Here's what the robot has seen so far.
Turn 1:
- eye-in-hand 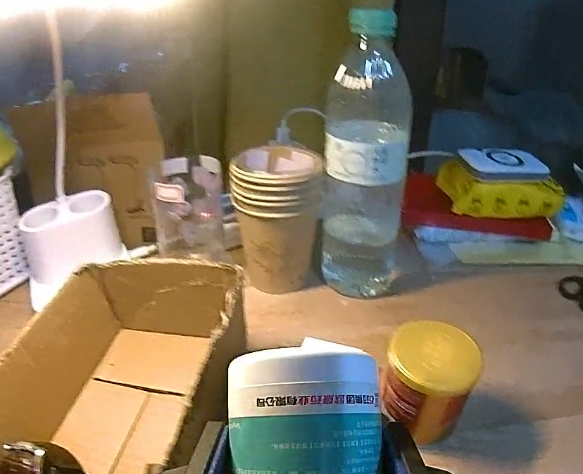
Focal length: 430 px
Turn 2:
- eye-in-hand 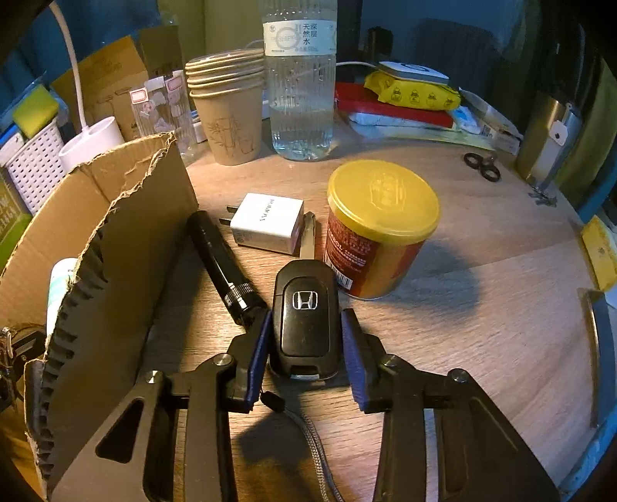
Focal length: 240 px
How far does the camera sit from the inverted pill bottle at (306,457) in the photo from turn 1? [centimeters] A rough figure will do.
9
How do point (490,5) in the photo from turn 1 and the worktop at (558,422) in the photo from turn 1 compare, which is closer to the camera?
worktop at (558,422) in the photo from turn 1
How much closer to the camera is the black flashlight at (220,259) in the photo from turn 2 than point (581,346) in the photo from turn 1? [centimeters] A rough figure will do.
18
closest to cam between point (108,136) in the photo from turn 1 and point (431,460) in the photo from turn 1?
point (431,460) in the photo from turn 1
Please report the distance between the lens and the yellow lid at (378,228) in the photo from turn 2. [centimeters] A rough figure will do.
9
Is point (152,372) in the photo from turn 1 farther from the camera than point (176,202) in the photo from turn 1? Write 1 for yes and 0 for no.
0
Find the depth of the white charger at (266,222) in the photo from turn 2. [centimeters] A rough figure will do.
15
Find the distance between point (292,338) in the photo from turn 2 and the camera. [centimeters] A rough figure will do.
11
